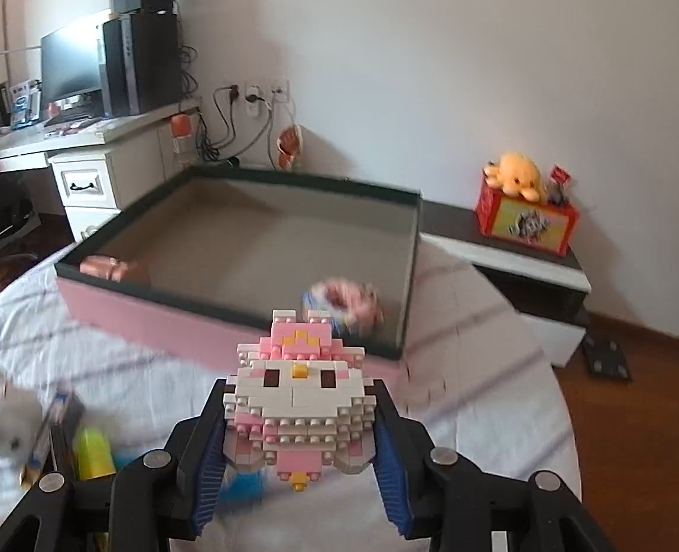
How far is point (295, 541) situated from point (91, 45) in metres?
1.713

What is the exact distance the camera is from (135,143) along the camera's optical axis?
97.2 cm

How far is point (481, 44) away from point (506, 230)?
639 millimetres

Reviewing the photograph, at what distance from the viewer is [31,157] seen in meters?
0.896

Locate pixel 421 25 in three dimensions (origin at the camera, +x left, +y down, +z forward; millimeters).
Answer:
(-298, -840, 991)

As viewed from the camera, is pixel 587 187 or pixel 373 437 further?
pixel 587 187

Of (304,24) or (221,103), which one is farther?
(221,103)

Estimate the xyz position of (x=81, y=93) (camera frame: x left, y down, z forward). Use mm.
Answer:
(1091, -836, 1149)

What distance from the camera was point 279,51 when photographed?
1.128 meters

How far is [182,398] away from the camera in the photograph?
0.216 m

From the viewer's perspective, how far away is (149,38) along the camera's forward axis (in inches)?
36.05

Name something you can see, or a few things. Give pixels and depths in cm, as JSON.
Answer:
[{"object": "red box", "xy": [529, 216], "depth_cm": 105.7}, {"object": "monitor", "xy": [70, 56], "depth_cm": 104.8}, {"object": "striped bedsheet", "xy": [452, 426], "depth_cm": 21.4}, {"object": "white round toy", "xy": [7, 419], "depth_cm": 13.7}, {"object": "yellow highlighter", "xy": [94, 453], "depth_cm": 14.3}, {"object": "white desk", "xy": [108, 171], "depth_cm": 89.5}]

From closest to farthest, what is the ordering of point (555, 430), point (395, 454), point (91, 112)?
point (395, 454) → point (555, 430) → point (91, 112)

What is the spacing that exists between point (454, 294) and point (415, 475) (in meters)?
0.274

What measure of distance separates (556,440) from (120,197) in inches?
46.90

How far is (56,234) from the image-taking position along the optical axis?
171.2 cm

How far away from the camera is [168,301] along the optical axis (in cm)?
21.7

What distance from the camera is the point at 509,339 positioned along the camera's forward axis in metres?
0.284
